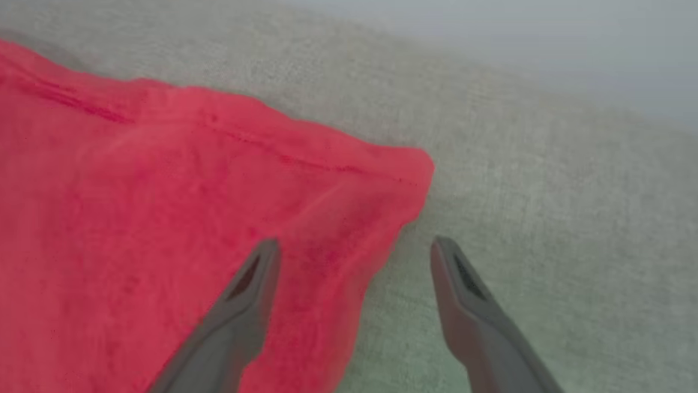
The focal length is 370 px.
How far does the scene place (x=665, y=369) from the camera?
15.1 centimetres

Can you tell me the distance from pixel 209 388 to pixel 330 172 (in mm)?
124

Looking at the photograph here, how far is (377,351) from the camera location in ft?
0.483

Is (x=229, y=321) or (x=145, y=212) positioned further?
(x=145, y=212)

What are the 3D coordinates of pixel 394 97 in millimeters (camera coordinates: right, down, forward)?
(23, -50, 188)

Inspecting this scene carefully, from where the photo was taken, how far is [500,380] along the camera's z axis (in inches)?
2.78

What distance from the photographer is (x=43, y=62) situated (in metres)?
0.192

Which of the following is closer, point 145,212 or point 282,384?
point 282,384

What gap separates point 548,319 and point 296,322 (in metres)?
0.104

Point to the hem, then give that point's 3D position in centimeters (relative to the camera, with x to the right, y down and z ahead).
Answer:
(395, 173), at (2.2, -1.1, 17.7)

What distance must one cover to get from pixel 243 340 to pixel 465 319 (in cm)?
4.8

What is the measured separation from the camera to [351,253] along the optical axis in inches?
6.17

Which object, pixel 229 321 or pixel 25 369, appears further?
pixel 25 369

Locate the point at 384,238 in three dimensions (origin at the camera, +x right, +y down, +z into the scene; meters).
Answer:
(0.015, 0.018, 0.160)

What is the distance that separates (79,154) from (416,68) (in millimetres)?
174

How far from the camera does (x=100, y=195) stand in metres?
0.165

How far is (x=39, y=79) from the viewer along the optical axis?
18.7 centimetres

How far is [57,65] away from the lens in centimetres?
19.4
